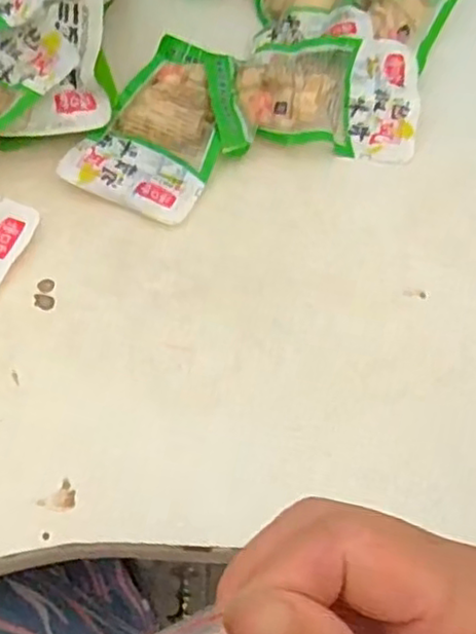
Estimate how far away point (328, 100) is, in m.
0.410
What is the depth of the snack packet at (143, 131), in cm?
41.5
